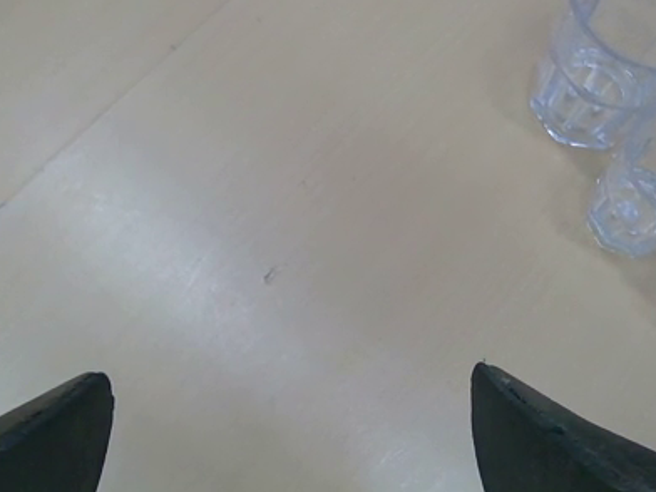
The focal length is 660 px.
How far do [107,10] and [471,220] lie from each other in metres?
0.25

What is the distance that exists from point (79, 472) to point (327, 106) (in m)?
0.29

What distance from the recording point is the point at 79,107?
0.39 meters

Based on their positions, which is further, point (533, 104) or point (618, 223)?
point (533, 104)

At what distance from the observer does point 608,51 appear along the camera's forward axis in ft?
1.04

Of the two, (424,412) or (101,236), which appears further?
(101,236)

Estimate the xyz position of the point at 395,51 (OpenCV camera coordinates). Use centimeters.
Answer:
(4.0, -11.4, 40.0)

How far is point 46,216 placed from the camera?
1.194 feet

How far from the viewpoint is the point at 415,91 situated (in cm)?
39.1

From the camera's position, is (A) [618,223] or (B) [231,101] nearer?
(A) [618,223]

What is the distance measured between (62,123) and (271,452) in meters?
0.22

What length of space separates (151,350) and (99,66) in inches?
6.86

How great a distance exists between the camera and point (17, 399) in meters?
0.33

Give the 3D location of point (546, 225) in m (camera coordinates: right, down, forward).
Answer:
(0.119, -0.011, 0.366)

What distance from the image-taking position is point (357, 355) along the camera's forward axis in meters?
0.34

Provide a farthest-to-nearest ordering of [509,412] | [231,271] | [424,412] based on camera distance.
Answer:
1. [231,271]
2. [424,412]
3. [509,412]

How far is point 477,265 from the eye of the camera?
357 millimetres

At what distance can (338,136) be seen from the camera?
38.1 centimetres

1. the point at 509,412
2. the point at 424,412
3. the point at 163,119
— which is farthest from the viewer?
the point at 163,119

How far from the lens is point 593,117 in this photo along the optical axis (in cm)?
36.0

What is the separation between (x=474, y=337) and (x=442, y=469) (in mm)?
70

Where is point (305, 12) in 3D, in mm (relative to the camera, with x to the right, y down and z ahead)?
(-14, -139, 407)

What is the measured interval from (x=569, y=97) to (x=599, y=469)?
12.00 inches
